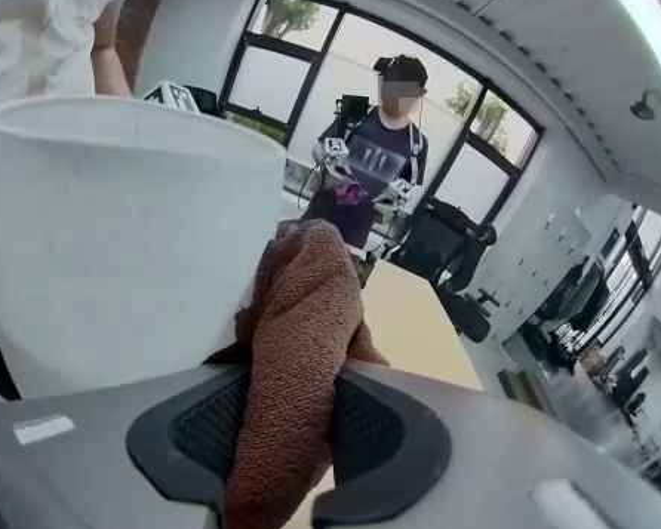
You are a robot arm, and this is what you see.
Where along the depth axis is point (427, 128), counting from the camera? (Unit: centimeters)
Depth: 213.3 centimeters.
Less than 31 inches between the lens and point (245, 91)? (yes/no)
No.
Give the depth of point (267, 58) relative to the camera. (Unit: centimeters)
About 179.6 centimeters from the camera.
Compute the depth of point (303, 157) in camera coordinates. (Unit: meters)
That's 2.336 meters.
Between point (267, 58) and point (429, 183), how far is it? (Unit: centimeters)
~226.4 centimeters
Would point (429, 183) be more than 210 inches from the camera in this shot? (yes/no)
No.
